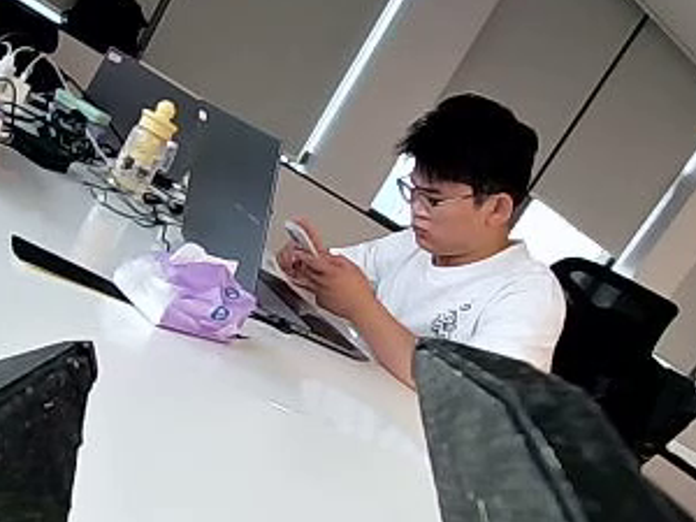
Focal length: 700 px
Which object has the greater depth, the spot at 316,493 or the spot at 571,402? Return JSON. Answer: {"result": "spot at 316,493"}
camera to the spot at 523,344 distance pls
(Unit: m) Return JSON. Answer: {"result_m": 1.169}
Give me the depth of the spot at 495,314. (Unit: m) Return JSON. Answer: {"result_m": 1.224}
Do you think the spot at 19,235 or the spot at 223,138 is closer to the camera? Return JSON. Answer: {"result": "spot at 19,235"}
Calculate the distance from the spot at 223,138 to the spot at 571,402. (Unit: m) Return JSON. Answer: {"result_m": 1.035}
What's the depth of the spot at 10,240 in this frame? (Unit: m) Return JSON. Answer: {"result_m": 0.641}
